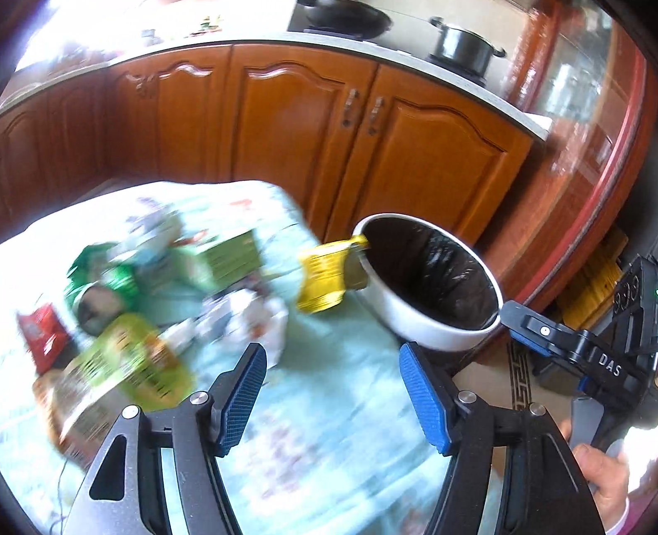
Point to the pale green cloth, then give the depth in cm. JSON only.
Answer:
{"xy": [329, 412], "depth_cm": 16.2}

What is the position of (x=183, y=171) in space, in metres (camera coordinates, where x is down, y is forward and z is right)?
(-0.399, 0.904, -0.595)

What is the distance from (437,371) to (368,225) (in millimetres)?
239

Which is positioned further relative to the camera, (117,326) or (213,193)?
(213,193)

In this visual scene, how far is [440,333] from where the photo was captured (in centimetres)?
20.4

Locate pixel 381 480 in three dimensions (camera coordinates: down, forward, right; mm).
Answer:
(140, 128, 34)

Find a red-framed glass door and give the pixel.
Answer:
[586,133]

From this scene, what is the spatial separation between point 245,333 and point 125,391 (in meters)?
0.097

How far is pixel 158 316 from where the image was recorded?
17.9 cm

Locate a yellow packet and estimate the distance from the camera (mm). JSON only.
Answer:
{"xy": [323, 282], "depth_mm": 186}

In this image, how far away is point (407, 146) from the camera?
624 millimetres

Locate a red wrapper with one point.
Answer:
(43,333)

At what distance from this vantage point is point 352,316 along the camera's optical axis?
0.227 meters

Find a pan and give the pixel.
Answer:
(345, 16)

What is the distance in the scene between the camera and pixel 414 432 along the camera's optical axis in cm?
15.8

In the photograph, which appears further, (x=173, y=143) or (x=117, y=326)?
(x=173, y=143)

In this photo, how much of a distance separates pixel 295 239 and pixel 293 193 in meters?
0.585

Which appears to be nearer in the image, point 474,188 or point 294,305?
point 294,305

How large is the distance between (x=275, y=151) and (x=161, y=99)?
1.930 feet

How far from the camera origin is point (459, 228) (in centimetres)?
71.2

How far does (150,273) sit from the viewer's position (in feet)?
0.647

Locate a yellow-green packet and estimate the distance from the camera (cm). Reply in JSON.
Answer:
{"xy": [133, 366], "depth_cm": 12.8}

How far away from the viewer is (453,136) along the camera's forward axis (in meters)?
0.562
